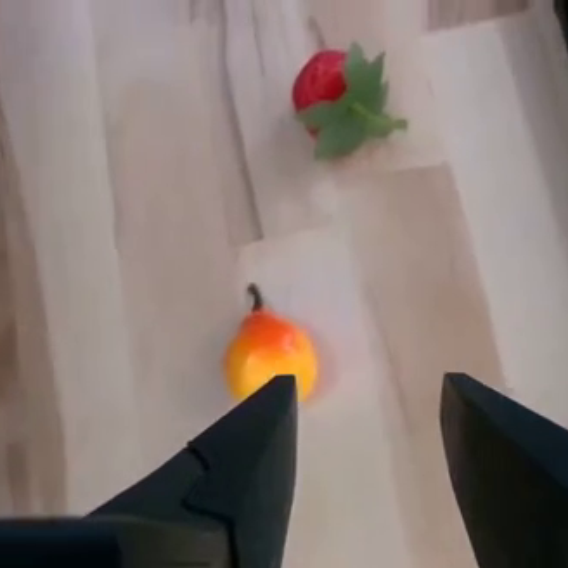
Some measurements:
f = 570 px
With respect to the gripper tips, the lateral displacement of the small orange-yellow fruit is 29 millimetres to the left.
Ignoring sideways offset, the small orange-yellow fruit is ahead of the fingertips along the tool axis by 68 millimetres.
